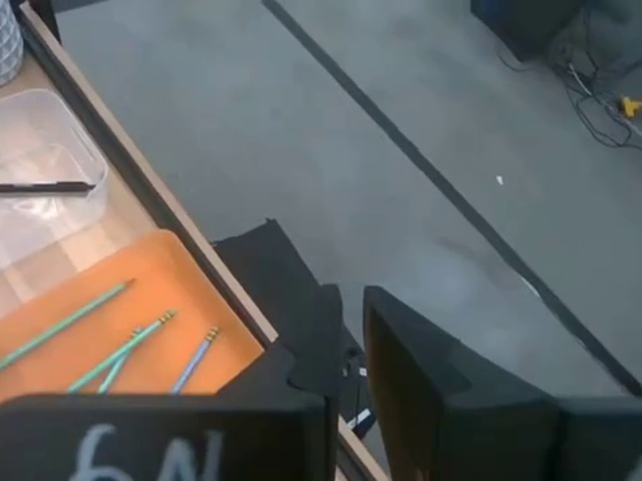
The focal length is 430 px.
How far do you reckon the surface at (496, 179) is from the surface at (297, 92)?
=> 0.95 m.
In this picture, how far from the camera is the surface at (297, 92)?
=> 1.80 m.
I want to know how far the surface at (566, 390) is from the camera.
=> 1.58 m.
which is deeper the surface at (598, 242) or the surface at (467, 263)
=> The surface at (598, 242).
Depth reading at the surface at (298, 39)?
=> 1.95 m.
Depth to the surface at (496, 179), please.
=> 1.94 m.
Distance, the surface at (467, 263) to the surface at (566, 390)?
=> 0.56 m.
